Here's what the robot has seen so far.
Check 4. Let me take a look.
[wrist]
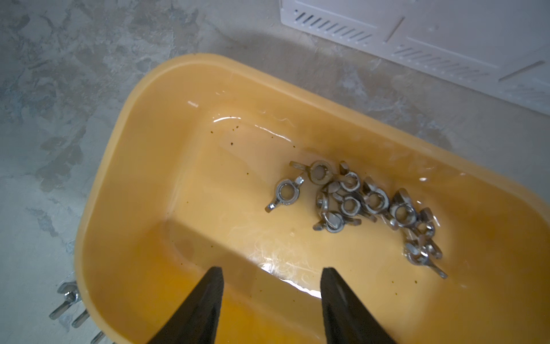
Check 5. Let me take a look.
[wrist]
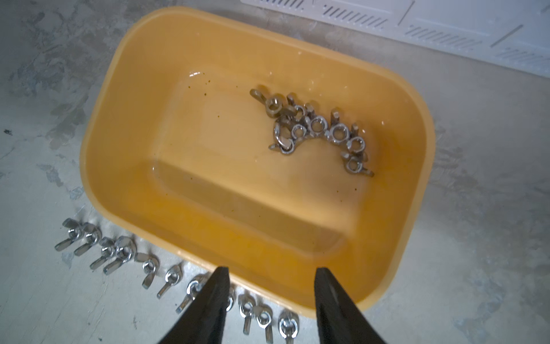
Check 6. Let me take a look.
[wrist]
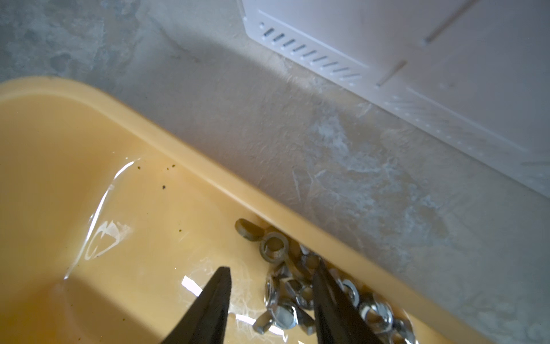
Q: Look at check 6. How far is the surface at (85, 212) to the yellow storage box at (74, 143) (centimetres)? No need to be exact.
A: 5
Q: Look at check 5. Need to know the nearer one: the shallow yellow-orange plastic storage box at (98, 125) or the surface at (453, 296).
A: shallow yellow-orange plastic storage box at (98, 125)
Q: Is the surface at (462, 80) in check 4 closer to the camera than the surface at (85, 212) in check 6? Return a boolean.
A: false
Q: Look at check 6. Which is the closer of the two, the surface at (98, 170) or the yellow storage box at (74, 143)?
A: yellow storage box at (74, 143)
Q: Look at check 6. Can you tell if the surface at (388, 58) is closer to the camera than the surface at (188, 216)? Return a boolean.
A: true
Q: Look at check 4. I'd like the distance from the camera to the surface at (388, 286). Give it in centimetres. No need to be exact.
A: 16
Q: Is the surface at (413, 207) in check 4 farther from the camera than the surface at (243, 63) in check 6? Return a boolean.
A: true
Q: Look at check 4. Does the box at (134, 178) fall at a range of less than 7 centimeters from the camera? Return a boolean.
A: false
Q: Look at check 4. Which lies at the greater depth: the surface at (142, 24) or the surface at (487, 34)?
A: surface at (142, 24)
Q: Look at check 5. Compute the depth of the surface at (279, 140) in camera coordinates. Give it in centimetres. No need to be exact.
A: 19
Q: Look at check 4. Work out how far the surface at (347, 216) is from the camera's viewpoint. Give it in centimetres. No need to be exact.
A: 16
